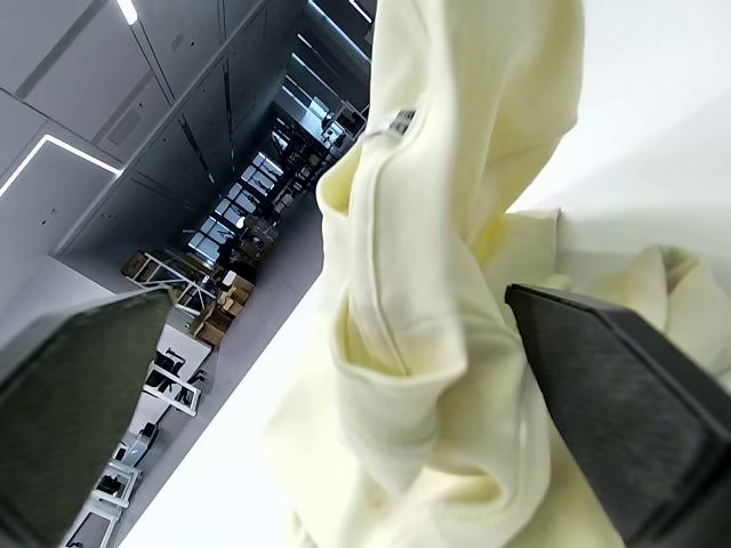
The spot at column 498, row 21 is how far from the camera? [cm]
Around 9.9 cm.
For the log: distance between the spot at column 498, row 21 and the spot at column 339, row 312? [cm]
Best guess: 9.6 cm.
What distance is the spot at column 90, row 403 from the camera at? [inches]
It's 2.4 in away.
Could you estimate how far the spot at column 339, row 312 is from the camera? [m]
0.078 m from the camera.
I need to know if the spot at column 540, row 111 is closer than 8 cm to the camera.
No.
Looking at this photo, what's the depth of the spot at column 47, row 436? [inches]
About 2.1 in.
